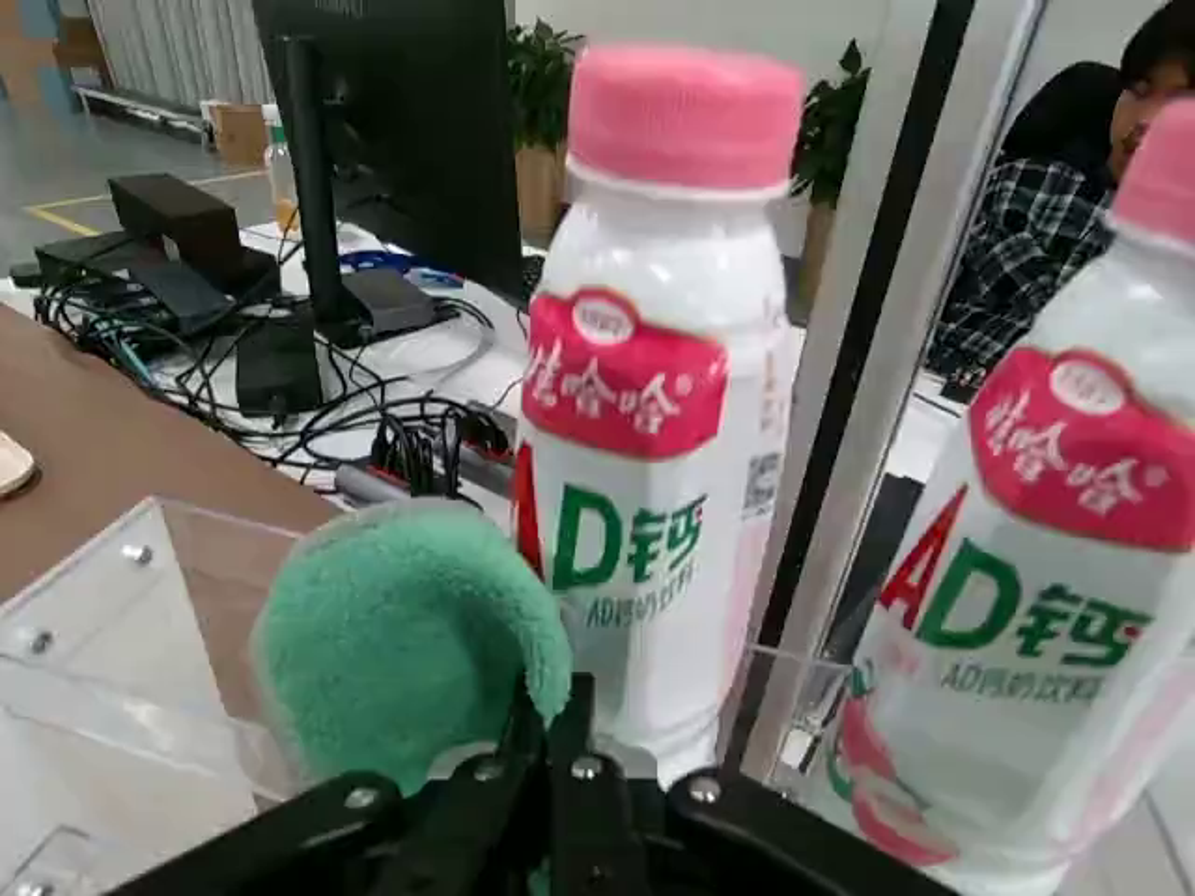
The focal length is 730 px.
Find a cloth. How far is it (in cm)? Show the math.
Location: (409, 637)
Opposite edges: (263, 710), (536, 576)
Size in pixels = √((536 - 263)² + (710 - 576)²) = 304 px
Real size ≈ 6.3 cm
Distance = focal length · real size / size in pixels = 730 · 6.3 / 304 = 15.1 cm
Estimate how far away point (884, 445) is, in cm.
27.6
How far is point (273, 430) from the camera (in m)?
0.715
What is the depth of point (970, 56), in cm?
20.6
